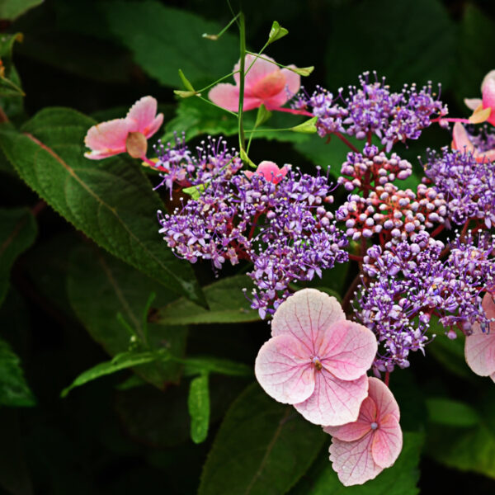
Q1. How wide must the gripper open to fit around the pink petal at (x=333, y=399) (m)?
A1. 0.016 metres

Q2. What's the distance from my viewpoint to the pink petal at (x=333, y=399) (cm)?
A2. 22.6 centimetres

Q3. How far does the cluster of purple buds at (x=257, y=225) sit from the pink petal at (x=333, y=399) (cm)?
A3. 4.7 centimetres

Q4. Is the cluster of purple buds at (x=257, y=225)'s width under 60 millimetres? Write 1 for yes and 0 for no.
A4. 1

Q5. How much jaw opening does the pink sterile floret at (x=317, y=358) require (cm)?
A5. 2.8 centimetres

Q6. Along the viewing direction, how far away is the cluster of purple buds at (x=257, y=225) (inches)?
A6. 9.5 inches

